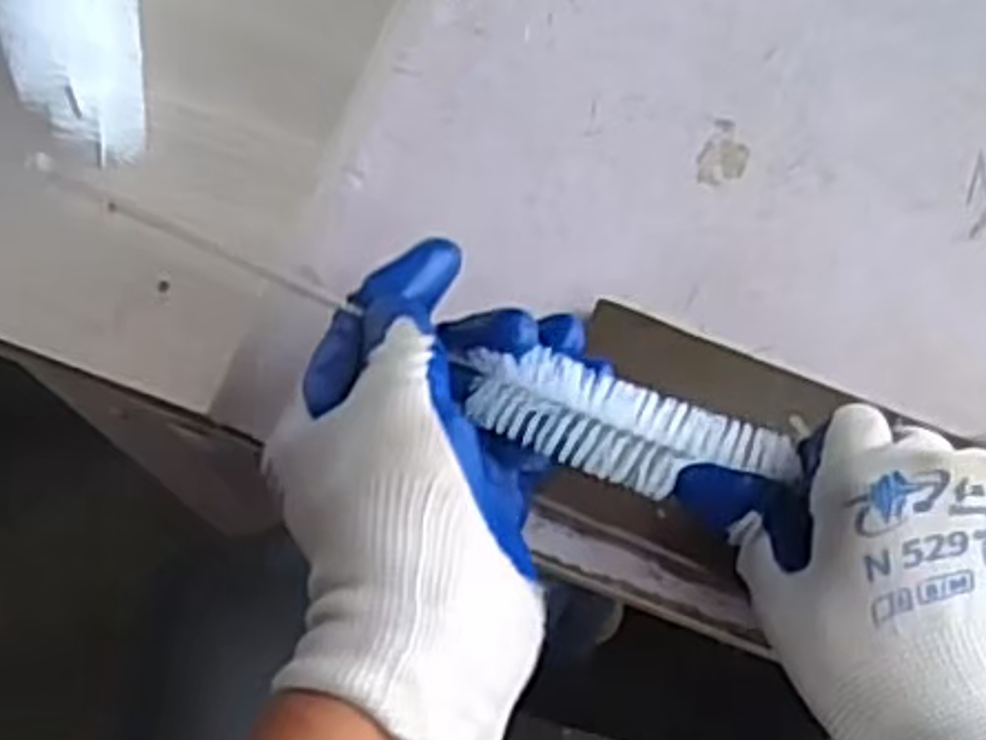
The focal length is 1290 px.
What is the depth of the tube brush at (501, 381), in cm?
43.9
